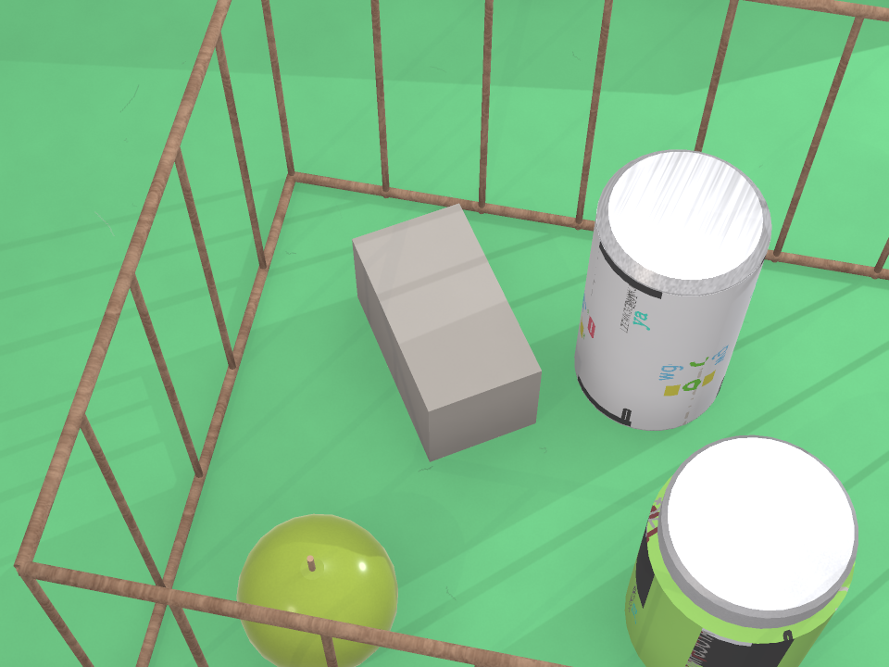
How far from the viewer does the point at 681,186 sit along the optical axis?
22.54 inches

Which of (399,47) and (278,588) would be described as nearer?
(278,588)

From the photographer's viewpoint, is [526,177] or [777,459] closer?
[777,459]

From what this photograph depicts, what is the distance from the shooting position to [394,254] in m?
0.65

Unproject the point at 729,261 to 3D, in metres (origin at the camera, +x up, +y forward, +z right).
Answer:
(0.026, 0.556, 0.105)

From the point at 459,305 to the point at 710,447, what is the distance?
13.9 centimetres

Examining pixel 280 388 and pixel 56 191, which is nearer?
pixel 280 388

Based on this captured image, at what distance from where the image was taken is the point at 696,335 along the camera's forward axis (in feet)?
1.91

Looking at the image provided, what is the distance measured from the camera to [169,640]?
24.05 inches

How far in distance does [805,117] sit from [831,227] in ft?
0.21

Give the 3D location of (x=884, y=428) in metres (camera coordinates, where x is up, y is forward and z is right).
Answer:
(-0.041, 0.658, 0.192)

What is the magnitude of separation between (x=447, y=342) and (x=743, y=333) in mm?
146

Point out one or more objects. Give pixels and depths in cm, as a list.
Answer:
- can (668,286): 55.4 cm

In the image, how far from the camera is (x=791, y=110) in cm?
74.4

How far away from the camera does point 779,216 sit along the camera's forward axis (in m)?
0.71

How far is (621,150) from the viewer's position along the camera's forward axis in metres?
0.73

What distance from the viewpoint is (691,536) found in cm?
52.3

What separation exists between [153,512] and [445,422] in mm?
131
